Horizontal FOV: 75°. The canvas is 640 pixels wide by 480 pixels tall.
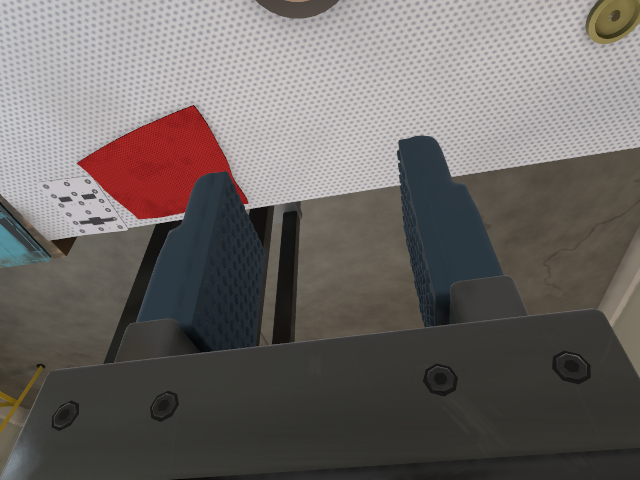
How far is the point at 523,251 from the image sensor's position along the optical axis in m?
1.521

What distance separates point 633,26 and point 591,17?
0.97 inches

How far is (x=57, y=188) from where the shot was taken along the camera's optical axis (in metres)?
0.307

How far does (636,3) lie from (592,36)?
0.073 feet

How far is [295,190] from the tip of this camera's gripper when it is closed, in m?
0.181

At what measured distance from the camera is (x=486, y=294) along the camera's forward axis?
0.074 metres

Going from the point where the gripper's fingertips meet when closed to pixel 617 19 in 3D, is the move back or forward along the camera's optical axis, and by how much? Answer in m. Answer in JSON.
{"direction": "forward", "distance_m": 0.089}

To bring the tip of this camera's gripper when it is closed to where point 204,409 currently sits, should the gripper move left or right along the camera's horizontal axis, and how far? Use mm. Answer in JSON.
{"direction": "left", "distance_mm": 19}

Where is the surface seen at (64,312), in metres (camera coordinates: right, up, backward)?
(-1.115, -0.316, -1.816)

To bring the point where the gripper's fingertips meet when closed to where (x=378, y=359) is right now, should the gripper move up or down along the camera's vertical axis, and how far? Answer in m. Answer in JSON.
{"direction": "down", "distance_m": 0.030}

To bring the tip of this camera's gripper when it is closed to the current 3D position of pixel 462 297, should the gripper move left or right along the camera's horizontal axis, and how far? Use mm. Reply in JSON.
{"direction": "right", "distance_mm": 24}

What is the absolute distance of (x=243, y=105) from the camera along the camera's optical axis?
0.849ft

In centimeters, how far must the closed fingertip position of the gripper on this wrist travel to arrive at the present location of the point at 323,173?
17.1

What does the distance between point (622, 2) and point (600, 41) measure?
0.019m

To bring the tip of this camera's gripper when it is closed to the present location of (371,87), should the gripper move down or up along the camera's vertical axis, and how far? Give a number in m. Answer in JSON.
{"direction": "up", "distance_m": 0.080}

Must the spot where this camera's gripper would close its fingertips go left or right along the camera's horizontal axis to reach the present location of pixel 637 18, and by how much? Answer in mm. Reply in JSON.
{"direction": "right", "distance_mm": 165}

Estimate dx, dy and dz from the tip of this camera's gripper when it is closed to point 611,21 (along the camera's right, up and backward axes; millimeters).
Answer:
(154, 105, -91)

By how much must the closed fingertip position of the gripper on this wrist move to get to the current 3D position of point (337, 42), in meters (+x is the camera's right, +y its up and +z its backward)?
(0.009, 0.098, -0.100)

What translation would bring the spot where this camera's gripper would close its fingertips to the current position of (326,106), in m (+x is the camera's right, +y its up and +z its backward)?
(0.003, 0.072, -0.129)

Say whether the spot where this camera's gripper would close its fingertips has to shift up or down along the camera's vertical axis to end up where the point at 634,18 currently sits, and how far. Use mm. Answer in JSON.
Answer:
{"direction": "up", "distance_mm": 105}
